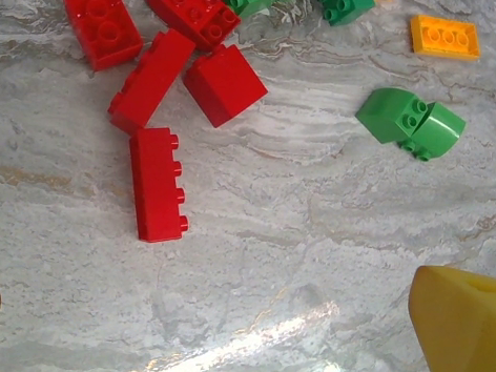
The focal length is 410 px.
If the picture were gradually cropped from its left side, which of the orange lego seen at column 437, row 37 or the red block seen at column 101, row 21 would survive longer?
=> the orange lego
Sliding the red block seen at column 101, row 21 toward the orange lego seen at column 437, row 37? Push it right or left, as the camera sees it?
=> right
